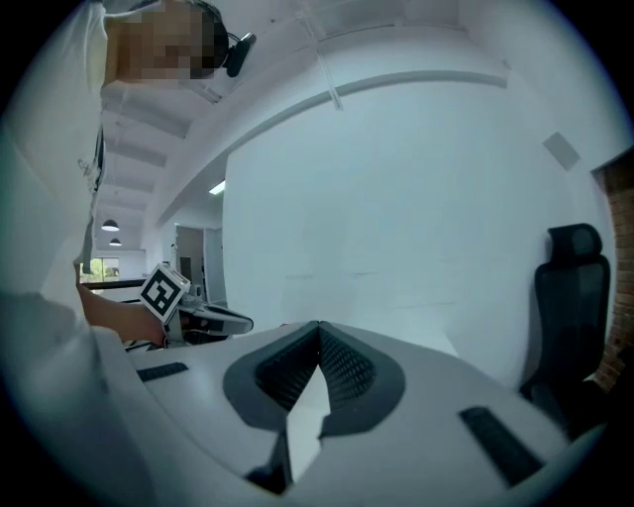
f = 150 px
What distance separates the point at (333, 185) from the camera in cm? No need to be exact. Just the number. Answer: 68
Please verify whether the lens is less than 4 cm from the point at (293, 381). (yes/no) Answer: no
In this image, which is closer: the point at (273, 245) or the point at (331, 291)? Answer: point at (331, 291)
Estimate depth: the point at (309, 129). Give it in cm. No need to be exact. Just the number. Answer: 74
Which has more distance from the camera: the point at (378, 133) or the point at (225, 202)? Answer: point at (225, 202)
Estimate, in the real 3D scene, the distance from the point at (273, 245) to the point at (293, 381). Give it in cm. No need to be exact. Just the number. Answer: 78
